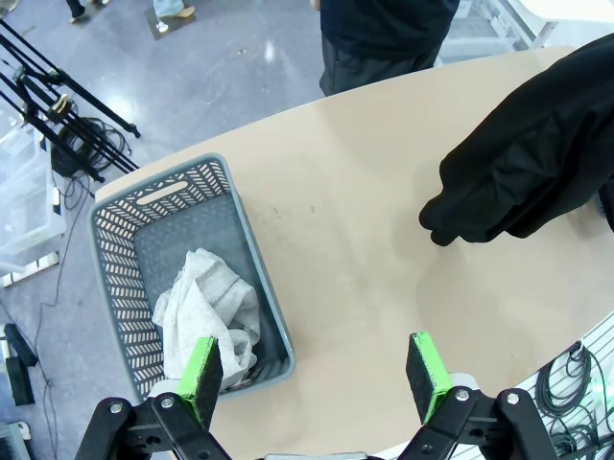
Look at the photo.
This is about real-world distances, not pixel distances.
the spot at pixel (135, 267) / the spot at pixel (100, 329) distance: 1.2 m
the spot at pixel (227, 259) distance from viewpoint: 0.5 m
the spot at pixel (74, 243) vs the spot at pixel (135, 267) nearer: The spot at pixel (135, 267)
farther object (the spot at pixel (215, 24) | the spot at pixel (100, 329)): The spot at pixel (215, 24)
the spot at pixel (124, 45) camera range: 1.8 m
